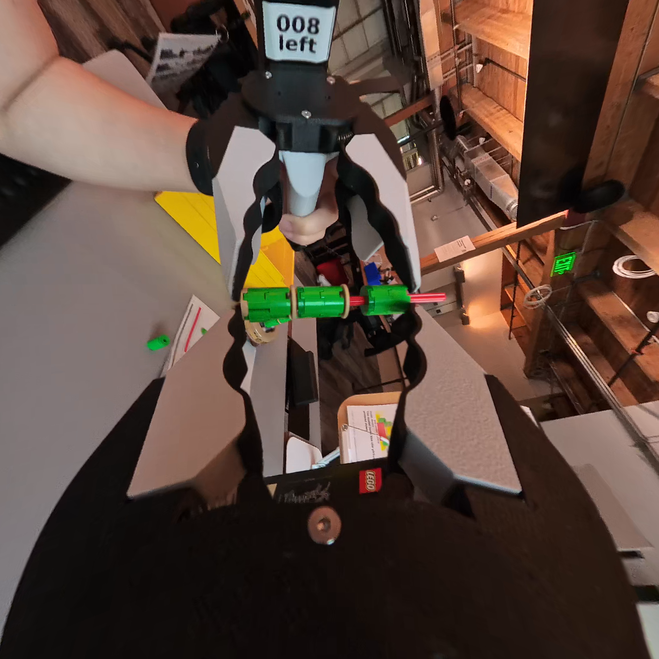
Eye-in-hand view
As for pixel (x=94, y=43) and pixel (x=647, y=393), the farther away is pixel (x=647, y=393).
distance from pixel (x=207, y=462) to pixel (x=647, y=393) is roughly 5.75 m
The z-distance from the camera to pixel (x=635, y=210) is 2.95 m.
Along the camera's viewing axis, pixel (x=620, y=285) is 3.61 m out.
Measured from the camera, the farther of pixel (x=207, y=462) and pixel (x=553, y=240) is pixel (x=553, y=240).
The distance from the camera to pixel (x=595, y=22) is 1.98 m.
